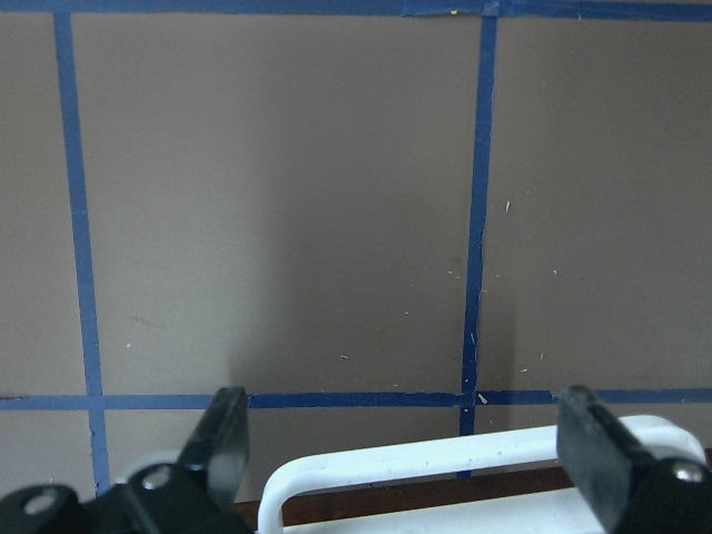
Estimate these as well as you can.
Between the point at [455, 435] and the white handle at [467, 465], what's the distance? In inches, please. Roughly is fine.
I'd say 7 inches.
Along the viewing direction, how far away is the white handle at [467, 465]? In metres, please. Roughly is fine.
The camera is 0.19 metres from the white handle at [467, 465].
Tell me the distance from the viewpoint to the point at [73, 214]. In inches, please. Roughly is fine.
Around 12 inches.
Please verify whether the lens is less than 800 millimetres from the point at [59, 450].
yes
